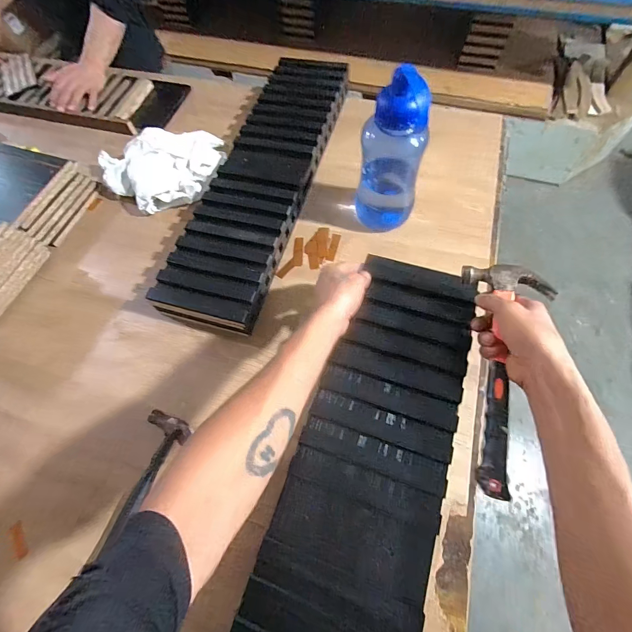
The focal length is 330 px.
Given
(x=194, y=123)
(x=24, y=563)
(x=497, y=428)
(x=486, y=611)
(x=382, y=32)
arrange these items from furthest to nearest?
(x=382, y=32)
(x=486, y=611)
(x=194, y=123)
(x=24, y=563)
(x=497, y=428)

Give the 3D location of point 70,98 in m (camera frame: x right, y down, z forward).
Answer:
(-0.640, -0.566, 0.847)

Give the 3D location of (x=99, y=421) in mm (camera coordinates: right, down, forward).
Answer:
(-340, 166, 522)

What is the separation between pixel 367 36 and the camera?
1786 millimetres

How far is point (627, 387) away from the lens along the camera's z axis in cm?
138.6

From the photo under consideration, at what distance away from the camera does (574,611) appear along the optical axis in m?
0.270

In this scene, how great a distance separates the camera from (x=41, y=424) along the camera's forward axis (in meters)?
0.531

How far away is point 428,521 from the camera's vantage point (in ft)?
1.226

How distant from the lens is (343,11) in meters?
1.713

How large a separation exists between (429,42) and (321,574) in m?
2.254

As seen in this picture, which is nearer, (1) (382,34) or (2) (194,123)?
(2) (194,123)

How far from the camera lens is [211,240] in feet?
1.965

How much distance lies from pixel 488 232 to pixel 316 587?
61.3cm

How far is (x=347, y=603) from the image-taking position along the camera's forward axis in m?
0.351

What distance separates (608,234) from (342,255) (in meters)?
1.606

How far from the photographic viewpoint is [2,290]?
591 millimetres

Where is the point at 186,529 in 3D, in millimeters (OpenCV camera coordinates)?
(-92, 151, 239)

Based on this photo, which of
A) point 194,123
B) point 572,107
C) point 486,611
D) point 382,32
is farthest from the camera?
point 382,32

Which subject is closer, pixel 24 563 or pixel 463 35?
pixel 24 563

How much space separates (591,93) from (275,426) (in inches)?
84.23

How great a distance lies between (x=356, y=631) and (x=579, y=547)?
0.223 metres

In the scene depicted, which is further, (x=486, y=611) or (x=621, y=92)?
(x=621, y=92)

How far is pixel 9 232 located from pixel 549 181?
2.248 m
